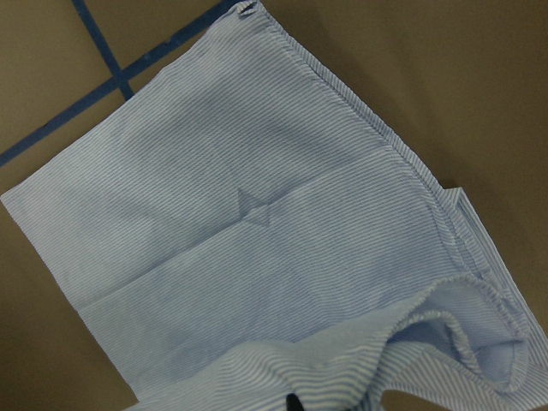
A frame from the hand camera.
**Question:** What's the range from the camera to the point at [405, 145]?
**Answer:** roughly 10.7 inches

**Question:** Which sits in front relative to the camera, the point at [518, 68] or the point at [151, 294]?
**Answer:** the point at [518, 68]

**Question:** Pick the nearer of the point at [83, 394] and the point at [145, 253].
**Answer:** the point at [145, 253]

